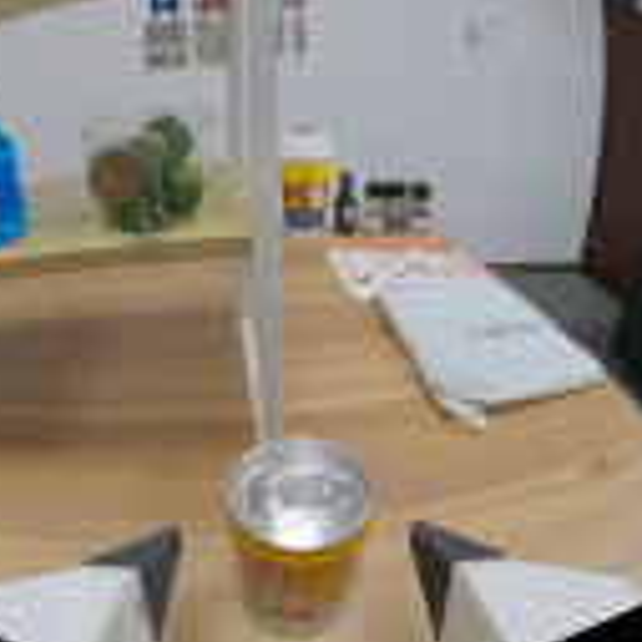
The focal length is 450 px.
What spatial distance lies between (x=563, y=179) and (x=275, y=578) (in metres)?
2.82

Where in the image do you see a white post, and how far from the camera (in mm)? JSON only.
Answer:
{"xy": [265, 133], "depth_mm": 163}

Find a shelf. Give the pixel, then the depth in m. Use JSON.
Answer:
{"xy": [22, 260], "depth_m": 0.165}

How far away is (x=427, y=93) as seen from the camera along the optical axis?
1.90 metres

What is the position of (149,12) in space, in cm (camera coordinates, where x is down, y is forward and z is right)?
(-132.6, 143.3, -69.9)

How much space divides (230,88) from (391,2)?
1.90 metres

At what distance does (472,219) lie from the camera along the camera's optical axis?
230.7 centimetres

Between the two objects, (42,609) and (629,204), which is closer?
(42,609)

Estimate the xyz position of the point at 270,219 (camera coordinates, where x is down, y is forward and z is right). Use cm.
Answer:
(-4.3, 18.2, -2.1)

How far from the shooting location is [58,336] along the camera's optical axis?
1.293 ft

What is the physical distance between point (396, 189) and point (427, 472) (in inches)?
19.19

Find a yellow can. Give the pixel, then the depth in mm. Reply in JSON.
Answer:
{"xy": [300, 543], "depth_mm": 130}

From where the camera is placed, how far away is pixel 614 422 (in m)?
0.32

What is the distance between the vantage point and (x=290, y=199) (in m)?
0.62

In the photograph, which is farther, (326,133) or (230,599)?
(326,133)

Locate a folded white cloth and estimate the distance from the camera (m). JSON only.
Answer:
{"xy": [477, 341], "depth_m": 0.386}

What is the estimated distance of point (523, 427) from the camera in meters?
0.31

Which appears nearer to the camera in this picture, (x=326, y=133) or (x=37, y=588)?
(x=37, y=588)

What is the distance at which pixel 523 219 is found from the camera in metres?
2.39

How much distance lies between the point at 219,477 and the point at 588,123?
2.91 meters

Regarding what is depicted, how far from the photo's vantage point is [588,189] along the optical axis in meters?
2.39
